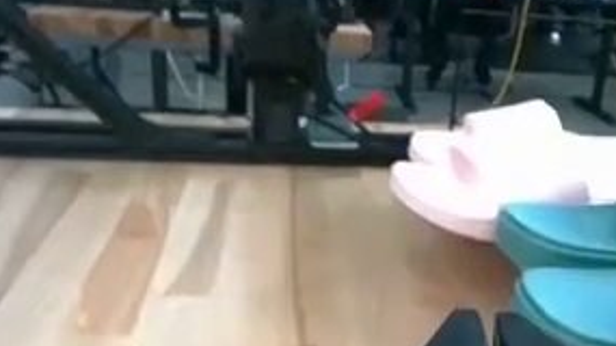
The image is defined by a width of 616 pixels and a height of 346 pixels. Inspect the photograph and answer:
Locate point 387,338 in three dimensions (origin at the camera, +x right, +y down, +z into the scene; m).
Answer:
(0.051, 0.104, 0.438)

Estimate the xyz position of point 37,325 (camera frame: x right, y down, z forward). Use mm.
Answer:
(-160, 93, 454)

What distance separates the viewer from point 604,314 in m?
0.323

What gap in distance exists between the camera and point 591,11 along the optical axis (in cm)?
441.8

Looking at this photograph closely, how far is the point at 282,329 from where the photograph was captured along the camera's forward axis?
44.7 centimetres

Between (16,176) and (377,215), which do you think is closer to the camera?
(377,215)

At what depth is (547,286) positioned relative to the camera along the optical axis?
348 mm

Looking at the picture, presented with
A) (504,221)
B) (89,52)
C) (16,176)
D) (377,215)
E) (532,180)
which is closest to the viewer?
(504,221)

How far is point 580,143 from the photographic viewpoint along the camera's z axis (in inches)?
23.09

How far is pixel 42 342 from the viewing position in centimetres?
43.6

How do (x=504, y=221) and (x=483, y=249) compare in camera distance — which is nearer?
(x=504, y=221)

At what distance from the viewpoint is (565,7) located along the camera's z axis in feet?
14.510

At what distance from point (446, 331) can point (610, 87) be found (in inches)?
194.00

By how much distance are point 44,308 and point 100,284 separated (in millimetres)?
40

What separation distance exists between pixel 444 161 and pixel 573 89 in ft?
14.377

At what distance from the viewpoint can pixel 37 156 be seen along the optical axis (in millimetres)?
756

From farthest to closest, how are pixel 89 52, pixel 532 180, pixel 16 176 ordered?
pixel 89 52, pixel 16 176, pixel 532 180

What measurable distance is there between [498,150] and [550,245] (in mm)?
183

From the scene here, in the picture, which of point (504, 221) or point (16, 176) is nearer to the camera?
point (504, 221)

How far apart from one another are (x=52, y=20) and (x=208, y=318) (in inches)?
57.61

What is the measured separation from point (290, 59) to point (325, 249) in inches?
9.41

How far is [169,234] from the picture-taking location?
0.584m

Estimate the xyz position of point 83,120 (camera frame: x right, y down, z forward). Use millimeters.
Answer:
(-236, -55, 819)
